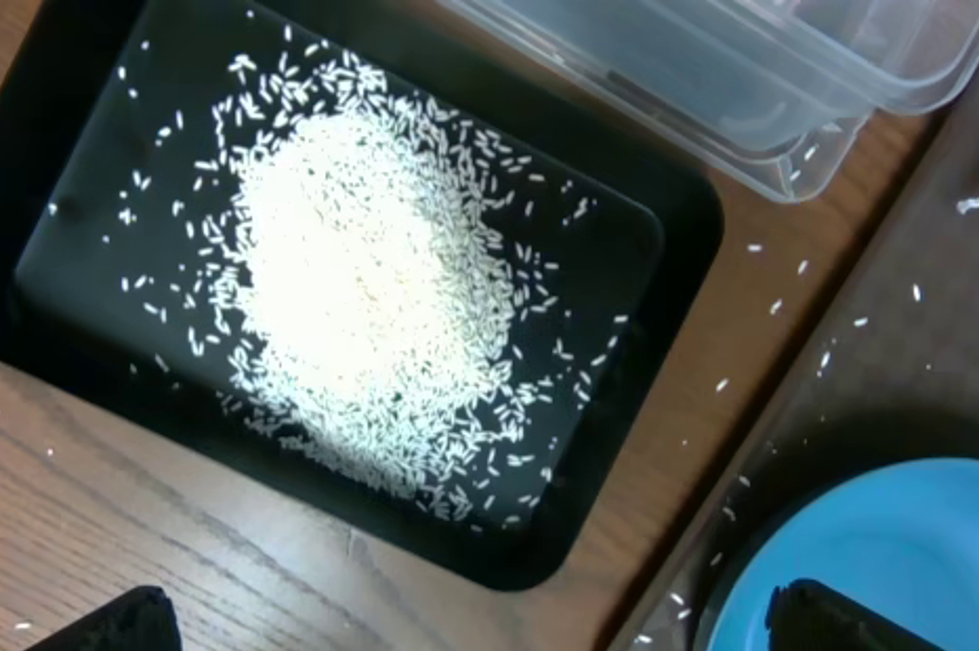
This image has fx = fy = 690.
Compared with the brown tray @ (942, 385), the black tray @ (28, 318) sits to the left in the photo.
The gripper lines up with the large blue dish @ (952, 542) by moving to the right.
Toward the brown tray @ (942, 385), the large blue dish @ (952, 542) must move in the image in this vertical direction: up.
